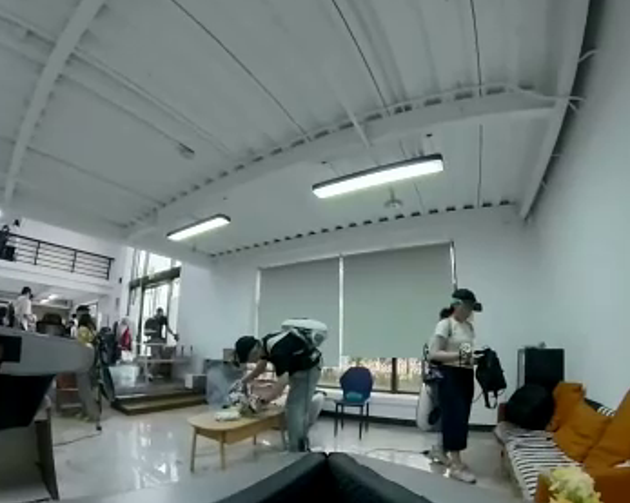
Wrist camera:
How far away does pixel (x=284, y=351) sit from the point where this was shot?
2.20 metres
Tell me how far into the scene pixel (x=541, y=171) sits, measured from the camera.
2.20 metres
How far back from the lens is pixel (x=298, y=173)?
3.03 metres
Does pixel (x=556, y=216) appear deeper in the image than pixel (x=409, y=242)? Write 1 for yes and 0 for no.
0
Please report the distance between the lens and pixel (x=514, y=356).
2.73 metres
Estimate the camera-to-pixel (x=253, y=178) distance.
2.77 metres
